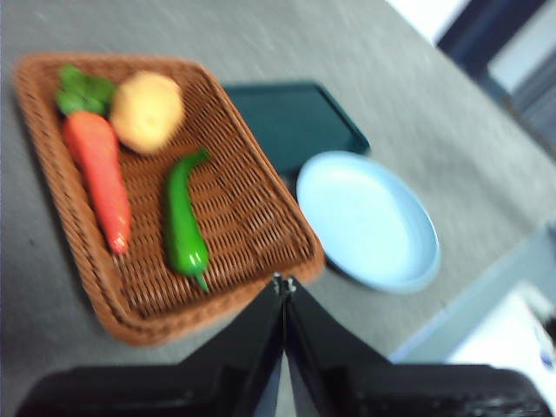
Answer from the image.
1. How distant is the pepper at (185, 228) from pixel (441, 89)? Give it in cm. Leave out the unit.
73.2
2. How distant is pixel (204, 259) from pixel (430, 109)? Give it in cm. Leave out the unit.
62.0
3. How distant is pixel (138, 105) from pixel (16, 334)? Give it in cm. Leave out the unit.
20.8
